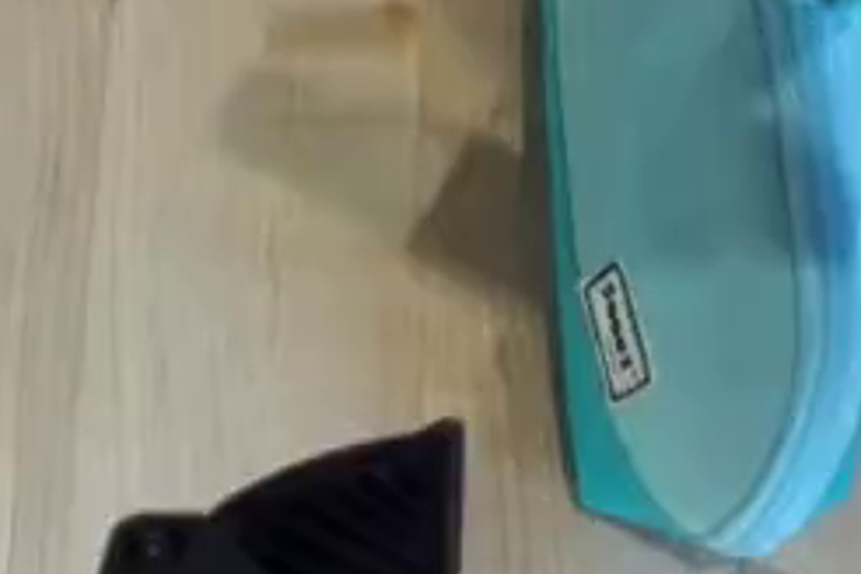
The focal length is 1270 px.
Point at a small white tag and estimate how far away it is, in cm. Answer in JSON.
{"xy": [610, 309], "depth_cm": 32.5}
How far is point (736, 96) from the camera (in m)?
0.29
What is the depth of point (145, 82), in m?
0.37
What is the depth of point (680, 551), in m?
0.35
